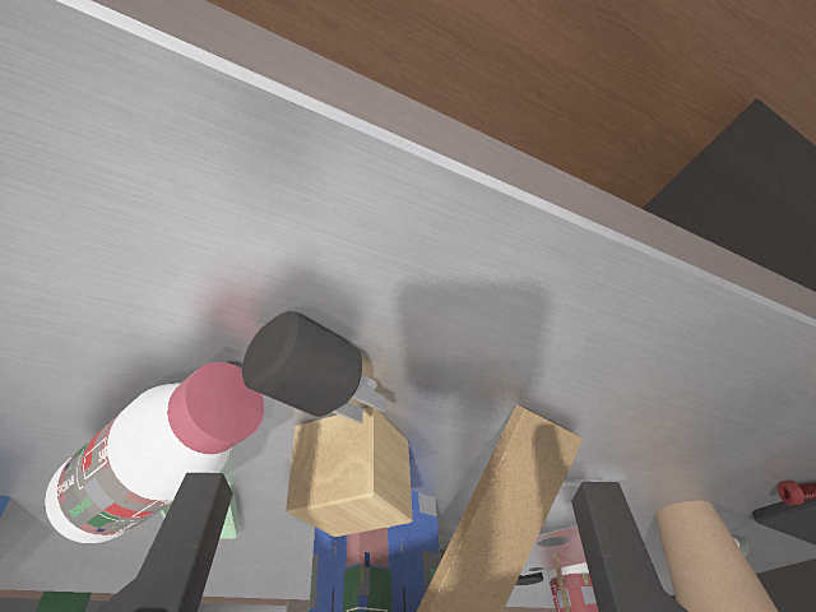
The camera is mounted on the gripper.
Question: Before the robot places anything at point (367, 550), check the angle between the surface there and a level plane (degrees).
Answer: 90

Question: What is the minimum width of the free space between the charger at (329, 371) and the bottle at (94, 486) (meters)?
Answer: 0.01

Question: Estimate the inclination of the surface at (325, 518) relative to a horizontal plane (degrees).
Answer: 0

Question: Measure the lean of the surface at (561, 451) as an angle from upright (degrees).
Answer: 46

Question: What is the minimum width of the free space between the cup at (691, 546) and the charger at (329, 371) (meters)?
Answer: 0.28

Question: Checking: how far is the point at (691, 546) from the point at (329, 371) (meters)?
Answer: 0.32

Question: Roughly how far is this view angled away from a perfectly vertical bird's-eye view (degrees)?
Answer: 48

